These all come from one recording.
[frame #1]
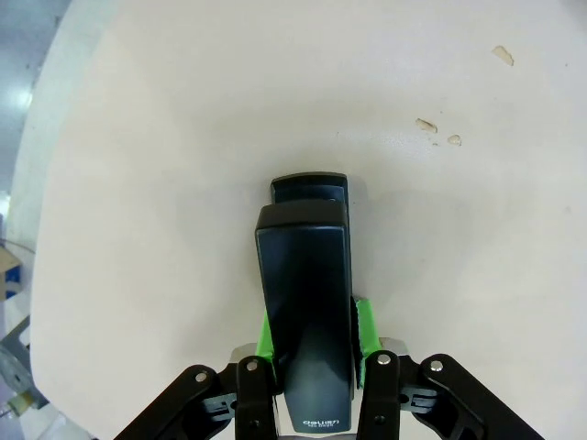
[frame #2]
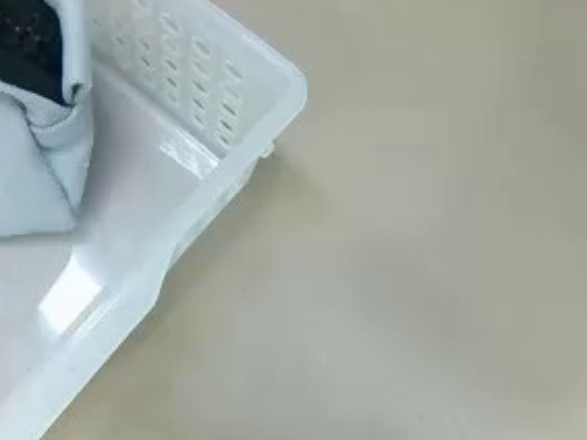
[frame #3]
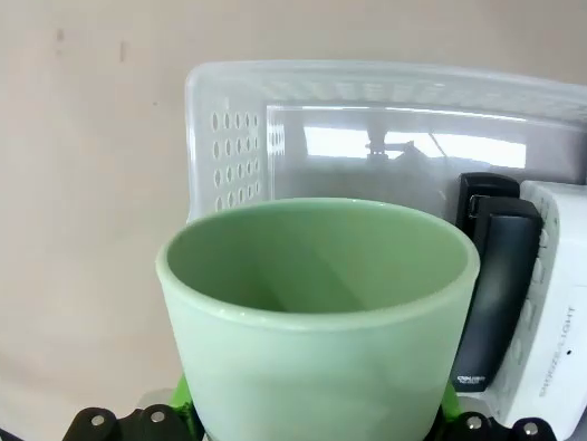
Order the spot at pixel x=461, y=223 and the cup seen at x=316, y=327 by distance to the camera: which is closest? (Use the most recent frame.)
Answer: The nearer one is the cup seen at x=316, y=327.
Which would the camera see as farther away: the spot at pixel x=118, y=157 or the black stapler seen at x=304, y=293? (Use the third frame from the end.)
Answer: That's the spot at pixel x=118, y=157.
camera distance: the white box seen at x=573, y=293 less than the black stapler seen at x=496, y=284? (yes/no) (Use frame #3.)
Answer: yes
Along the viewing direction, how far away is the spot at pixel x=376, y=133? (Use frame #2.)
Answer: Approximately 26.5cm.
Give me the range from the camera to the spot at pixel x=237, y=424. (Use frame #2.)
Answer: It's about 23.8cm away.
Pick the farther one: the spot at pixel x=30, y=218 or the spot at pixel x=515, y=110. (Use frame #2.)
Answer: The farther one is the spot at pixel x=515, y=110.
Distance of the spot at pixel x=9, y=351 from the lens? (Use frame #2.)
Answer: Maybe 24.1cm.
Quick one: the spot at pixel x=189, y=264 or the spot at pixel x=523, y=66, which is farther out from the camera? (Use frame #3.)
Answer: The spot at pixel x=523, y=66 is further.
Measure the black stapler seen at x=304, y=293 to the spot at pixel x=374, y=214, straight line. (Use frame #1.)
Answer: Around 5.5cm.
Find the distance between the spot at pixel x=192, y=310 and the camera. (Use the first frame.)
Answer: 16.4cm, roughly.
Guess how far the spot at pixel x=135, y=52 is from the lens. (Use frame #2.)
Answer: Its depth is about 23.5cm.
